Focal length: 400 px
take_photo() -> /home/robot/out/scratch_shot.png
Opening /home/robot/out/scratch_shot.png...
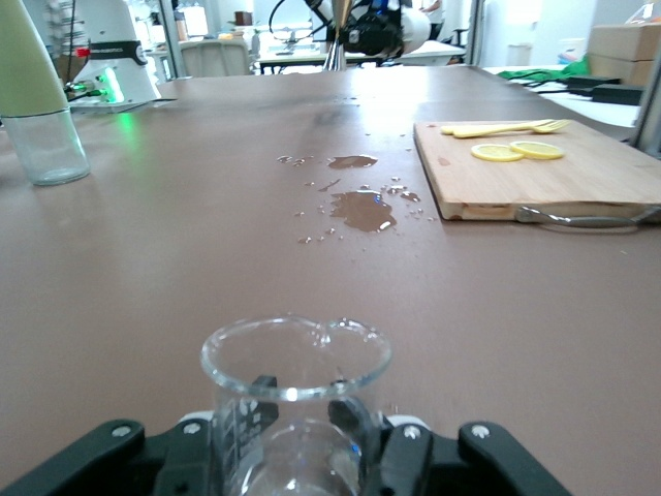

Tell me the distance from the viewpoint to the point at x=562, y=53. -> About 138.0 cm.
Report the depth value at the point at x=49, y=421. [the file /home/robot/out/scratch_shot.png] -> About 18.6 cm.
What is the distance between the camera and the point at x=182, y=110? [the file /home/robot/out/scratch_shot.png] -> About 95.2 cm.
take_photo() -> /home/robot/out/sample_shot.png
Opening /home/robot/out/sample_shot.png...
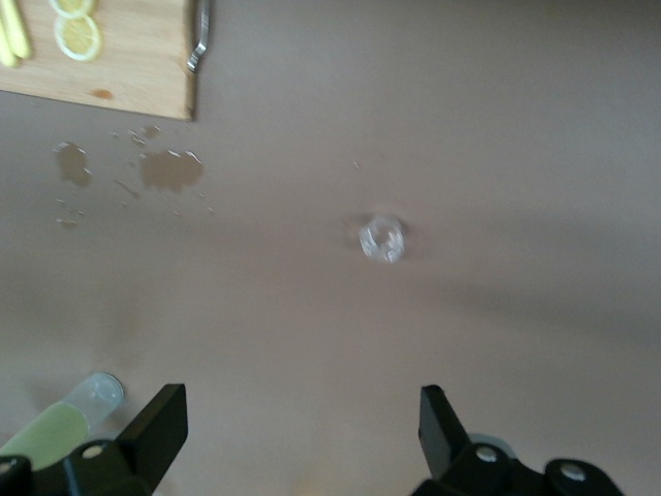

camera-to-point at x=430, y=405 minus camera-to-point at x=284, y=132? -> About -37.6 cm.
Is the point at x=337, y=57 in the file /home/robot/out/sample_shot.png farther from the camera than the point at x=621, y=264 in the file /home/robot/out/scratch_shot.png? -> Yes.
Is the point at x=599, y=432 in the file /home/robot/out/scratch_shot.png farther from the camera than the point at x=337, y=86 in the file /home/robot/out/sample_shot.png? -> No.
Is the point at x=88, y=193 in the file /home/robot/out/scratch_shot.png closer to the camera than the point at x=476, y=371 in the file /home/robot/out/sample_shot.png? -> Yes.
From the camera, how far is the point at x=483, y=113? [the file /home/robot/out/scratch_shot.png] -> About 75.2 cm.
